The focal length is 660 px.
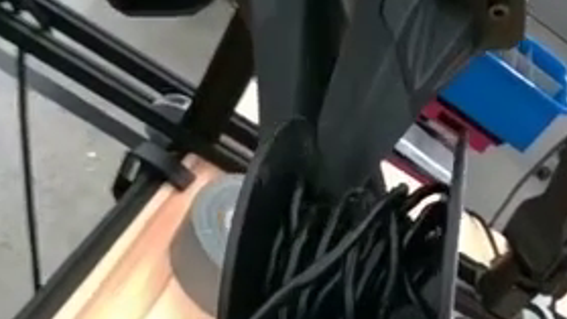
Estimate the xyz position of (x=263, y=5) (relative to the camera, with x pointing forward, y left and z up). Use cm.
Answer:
(14.6, 0.4, 3.3)

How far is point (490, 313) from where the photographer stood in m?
0.673

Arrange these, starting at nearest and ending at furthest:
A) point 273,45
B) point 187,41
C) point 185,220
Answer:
1. point 273,45
2. point 185,220
3. point 187,41

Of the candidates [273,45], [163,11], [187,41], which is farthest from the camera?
[187,41]

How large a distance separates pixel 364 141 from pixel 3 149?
1595 millimetres

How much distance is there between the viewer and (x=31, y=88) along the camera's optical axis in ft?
5.841

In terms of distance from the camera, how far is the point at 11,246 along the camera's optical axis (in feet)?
4.630

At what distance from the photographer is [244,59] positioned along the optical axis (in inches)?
23.61

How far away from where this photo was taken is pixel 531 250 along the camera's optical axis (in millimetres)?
630

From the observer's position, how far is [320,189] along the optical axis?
0.129m

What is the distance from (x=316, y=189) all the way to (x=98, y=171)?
1.606m

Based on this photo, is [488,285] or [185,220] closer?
[185,220]

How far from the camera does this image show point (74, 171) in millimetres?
1639

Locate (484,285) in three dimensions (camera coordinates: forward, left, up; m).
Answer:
(0.680, -0.218, -0.135)

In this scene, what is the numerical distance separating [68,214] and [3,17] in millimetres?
938

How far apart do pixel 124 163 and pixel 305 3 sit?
510 millimetres

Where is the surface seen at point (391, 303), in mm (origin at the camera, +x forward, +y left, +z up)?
(114, -19, -26)

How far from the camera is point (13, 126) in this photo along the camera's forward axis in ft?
5.425

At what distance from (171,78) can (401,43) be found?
1.924 feet

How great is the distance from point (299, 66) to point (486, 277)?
0.603 metres

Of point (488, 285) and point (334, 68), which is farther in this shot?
point (488, 285)

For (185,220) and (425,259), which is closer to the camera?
(425,259)

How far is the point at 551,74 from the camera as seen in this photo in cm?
213.3
